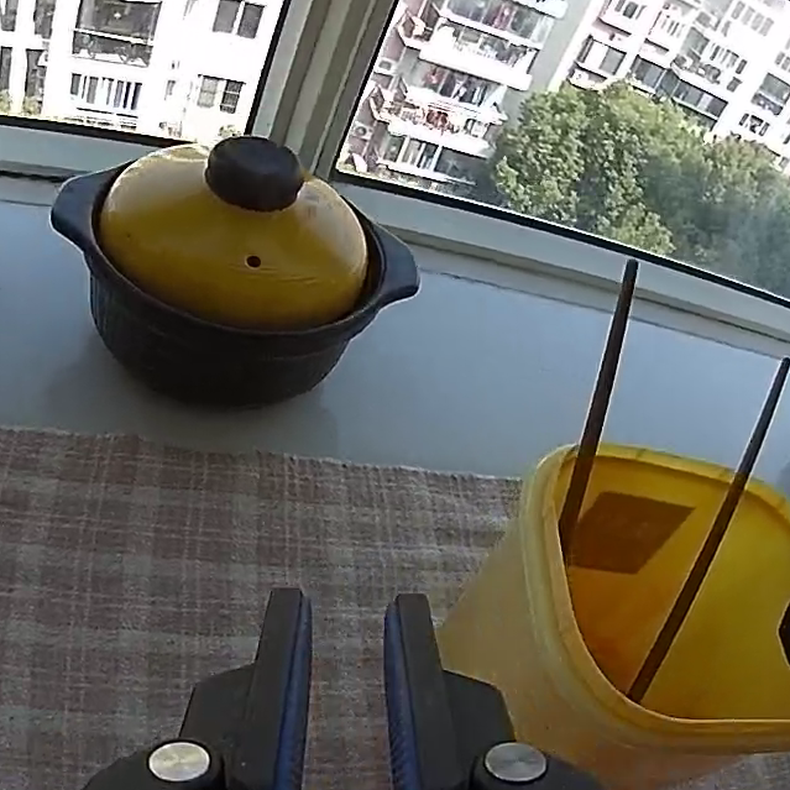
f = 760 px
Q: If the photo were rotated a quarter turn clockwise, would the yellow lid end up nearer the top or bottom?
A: Top
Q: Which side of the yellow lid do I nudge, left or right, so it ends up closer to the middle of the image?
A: Left
